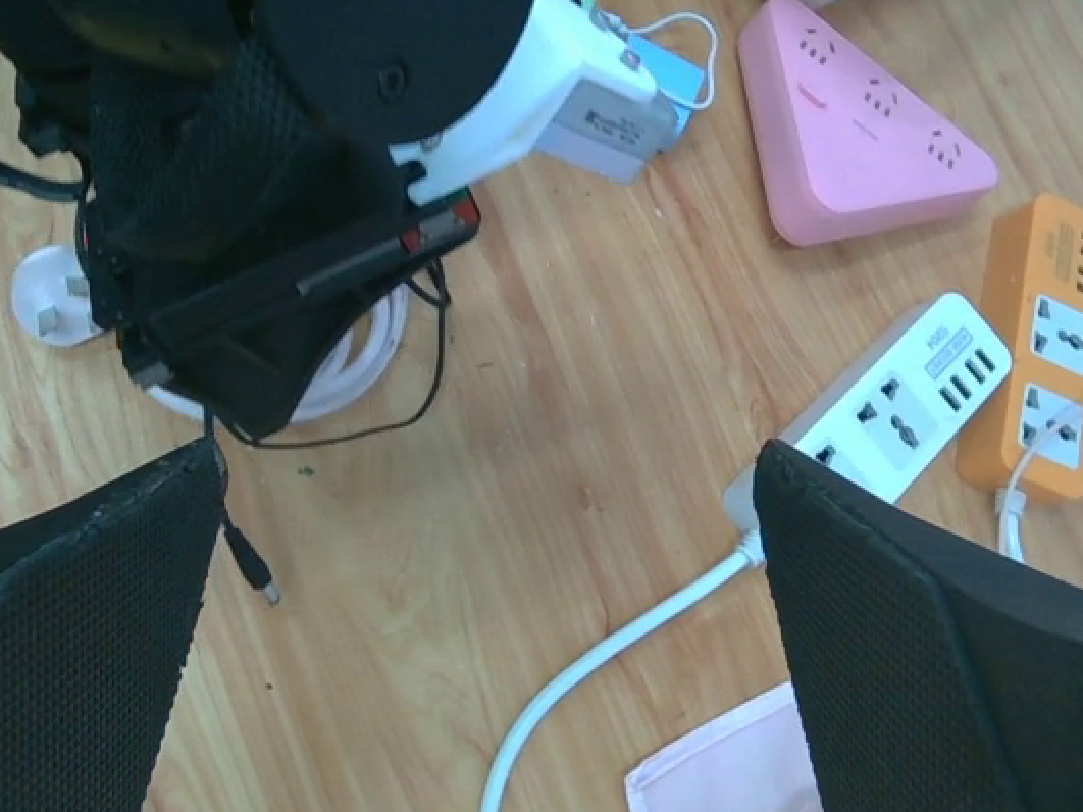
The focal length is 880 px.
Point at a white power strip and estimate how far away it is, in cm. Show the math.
Location: (882, 421)
Opposite edges: (863, 358), (948, 443)
Apparent size = √((948 − 863)² + (443 − 358)²) = 120 px
Actual size ≈ 5.4 cm
Distance from the camera = focal length × actual size ÷ apparent size = 880 × 5.4 ÷ 120 = 39.6 cm
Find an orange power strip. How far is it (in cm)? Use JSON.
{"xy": [1049, 247], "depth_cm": 44.8}
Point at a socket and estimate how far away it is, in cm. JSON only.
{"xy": [869, 164], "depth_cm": 41.7}
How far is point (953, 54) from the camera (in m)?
0.513
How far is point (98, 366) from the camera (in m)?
0.341
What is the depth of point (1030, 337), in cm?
42.8
